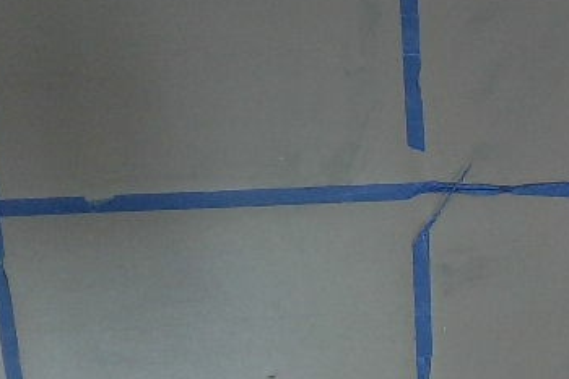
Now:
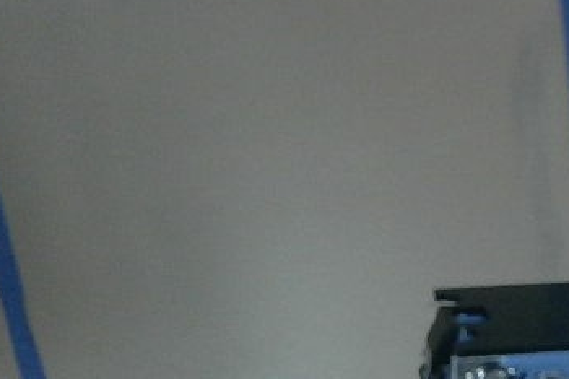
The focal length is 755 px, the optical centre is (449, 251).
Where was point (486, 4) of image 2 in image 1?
out of view
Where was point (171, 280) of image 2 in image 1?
[78, 1]
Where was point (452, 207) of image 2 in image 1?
out of view
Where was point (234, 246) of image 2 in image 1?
out of view
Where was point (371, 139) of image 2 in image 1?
out of view
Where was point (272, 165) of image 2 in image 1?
out of view
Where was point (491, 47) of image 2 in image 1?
out of view
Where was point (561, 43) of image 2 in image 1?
out of view
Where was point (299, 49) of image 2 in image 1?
out of view
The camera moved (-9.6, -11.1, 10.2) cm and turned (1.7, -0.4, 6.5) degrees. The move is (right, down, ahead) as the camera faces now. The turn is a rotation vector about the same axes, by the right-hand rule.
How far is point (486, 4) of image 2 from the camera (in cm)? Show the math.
Match in image 1: out of view, so can't triangulate
Estimated depth ~ 29.7 cm
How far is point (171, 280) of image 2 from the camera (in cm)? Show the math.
Match in image 1: (78, 1)
Lens distortion: small
Without the rotation = (78, 1) rotated by (-1.7, 0.4, -6.5) degrees = (63, 69)
Shift in y = 69 - 280 = -211 px
Pixels from centre = 69 - 251 = -182 px
Depth = (focal length * move down - pixels from centre * move ahead) / shift = (755 * (-11.1) - (-182) * 10.2) / (-211) = (-8380.5 - (-1856.4)) / (-211) = -6524.1 / (-211) = 30.9 cm
